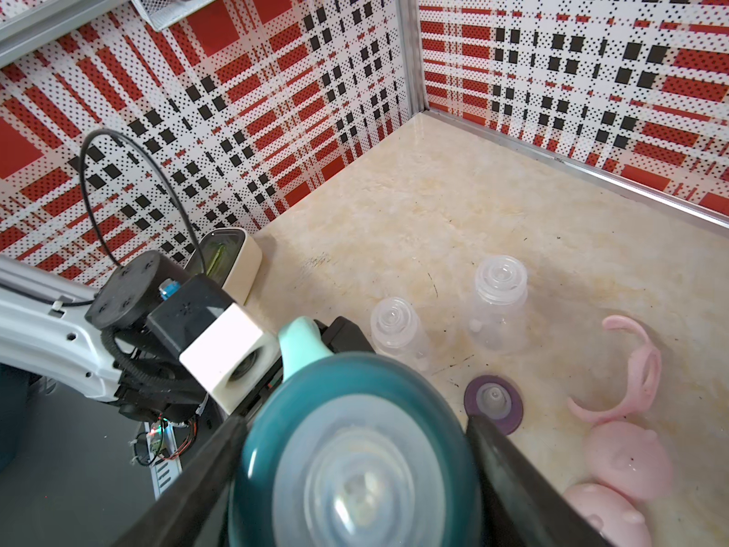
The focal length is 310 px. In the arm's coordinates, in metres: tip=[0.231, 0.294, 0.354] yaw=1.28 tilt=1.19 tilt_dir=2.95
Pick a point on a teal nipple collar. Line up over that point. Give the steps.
Teal nipple collar: at (273, 425)
Going straight down, the gripper lands at: (355, 443)
Offset right in the picture ≈ -0.015 m
Offset up in the picture ≈ -0.001 m
Picture right, in the arm's axes = (cos(yaw), sin(yaw)) = (cos(1.28), sin(1.28)) = (0.287, 0.958)
Picture up, in the arm's axes = (-sin(yaw), cos(yaw)) = (-0.958, 0.287)
Move = offset right · picture right + offset up · picture up = -0.015 · (0.287, 0.958) + (-0.001) · (-0.958, 0.287) = (-0.003, -0.015) m
New position = tip + move = (0.231, 0.294) + (-0.003, -0.015) = (0.228, 0.279) m
Length of the move = √((-0.003)² + (-0.015)²) = 0.015 m
Lined up before moving (within 0.02 m)? 0.015 < 0.02, so yes
